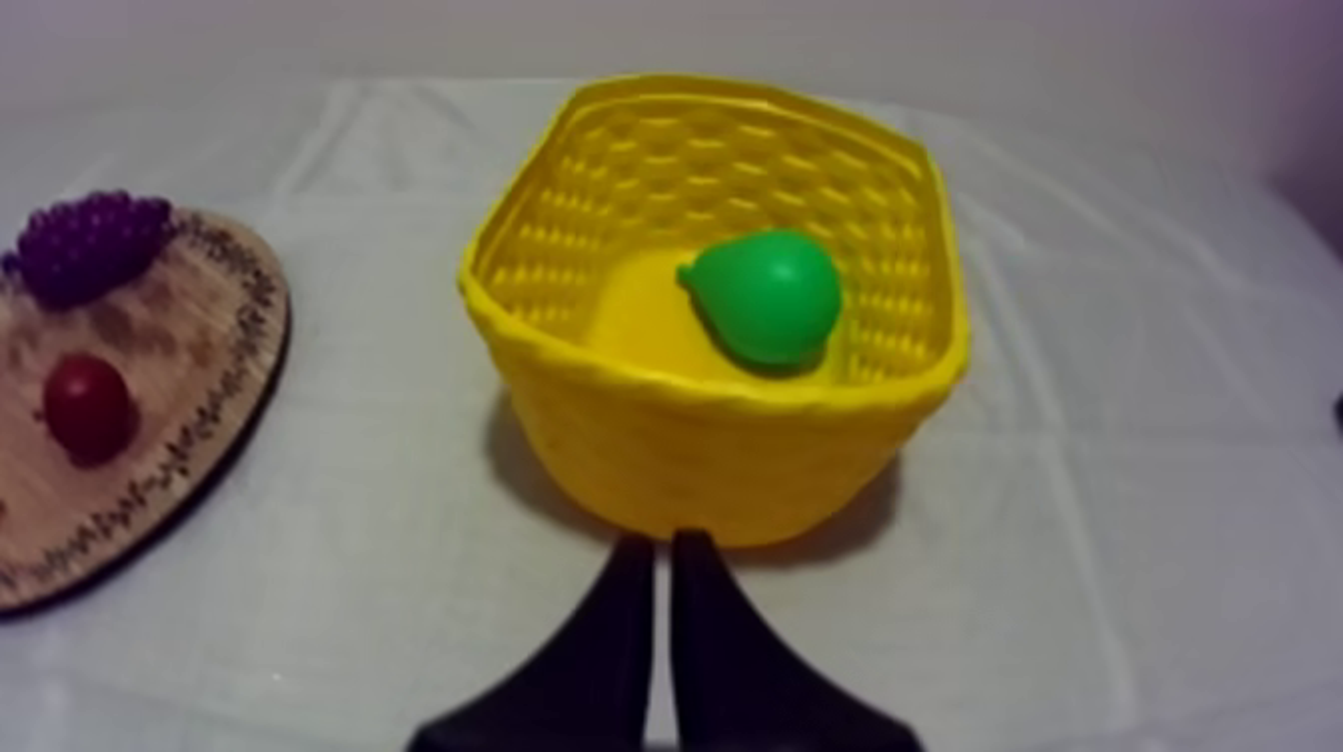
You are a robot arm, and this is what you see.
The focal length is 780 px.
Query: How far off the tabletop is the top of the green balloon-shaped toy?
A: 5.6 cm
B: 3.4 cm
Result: A
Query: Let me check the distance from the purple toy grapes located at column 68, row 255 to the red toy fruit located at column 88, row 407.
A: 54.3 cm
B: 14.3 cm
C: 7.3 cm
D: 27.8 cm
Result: B
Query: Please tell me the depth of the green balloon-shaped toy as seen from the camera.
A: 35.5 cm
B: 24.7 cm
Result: A
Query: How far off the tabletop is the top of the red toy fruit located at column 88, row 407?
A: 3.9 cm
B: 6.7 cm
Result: A
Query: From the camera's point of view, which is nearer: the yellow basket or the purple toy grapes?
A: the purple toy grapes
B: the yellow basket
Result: B
